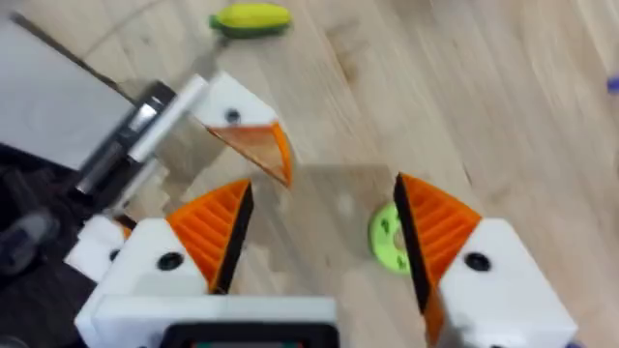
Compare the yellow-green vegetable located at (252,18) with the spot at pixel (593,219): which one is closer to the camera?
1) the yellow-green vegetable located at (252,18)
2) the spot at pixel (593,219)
1)
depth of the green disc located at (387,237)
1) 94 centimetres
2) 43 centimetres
2)
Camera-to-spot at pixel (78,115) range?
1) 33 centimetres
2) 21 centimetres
2)
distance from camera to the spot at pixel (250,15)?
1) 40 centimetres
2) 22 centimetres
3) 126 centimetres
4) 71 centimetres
1)
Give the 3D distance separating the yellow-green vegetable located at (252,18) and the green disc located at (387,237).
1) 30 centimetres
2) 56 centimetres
1)
